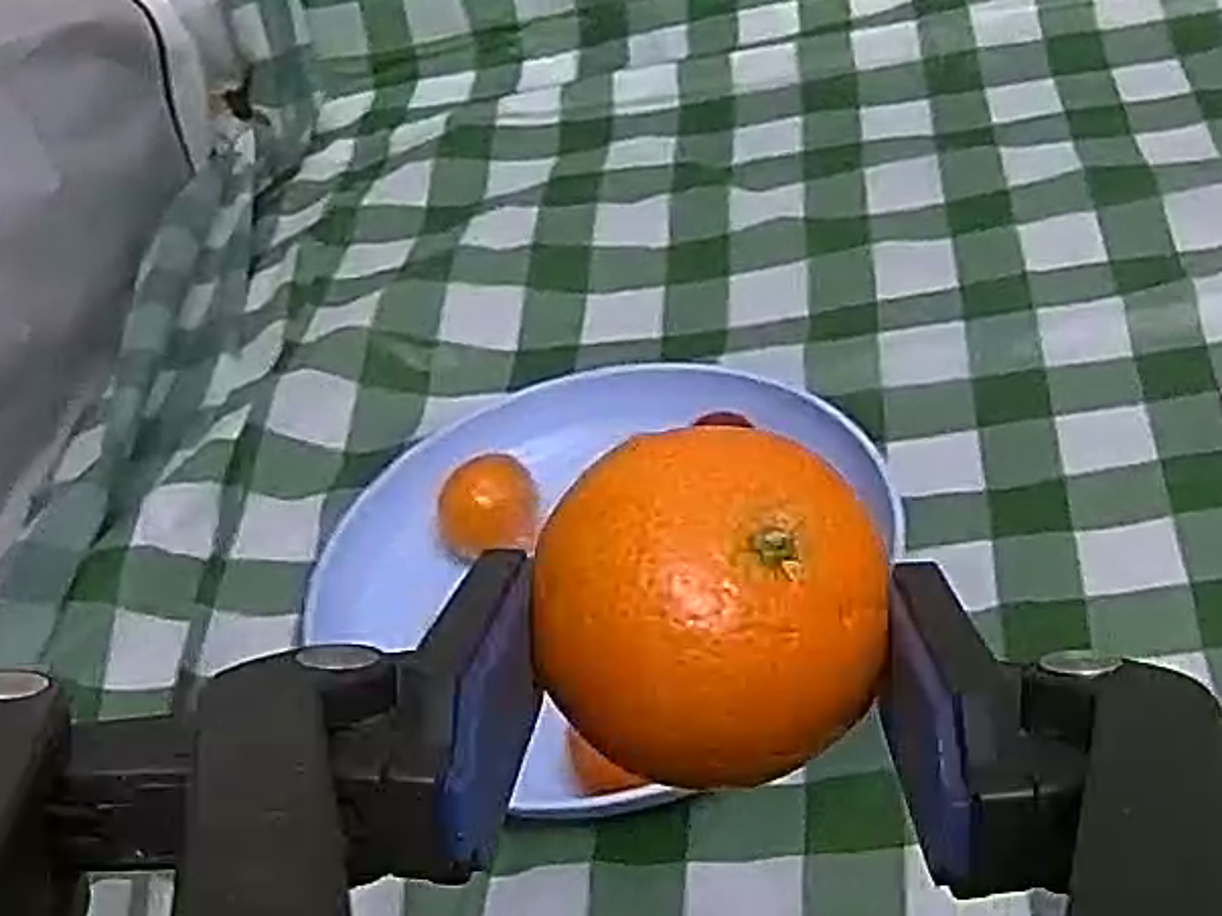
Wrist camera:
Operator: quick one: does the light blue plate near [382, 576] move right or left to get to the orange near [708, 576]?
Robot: right
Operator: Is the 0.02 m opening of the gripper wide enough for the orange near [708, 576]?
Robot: no
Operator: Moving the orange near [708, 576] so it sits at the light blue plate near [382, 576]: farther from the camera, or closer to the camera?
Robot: farther
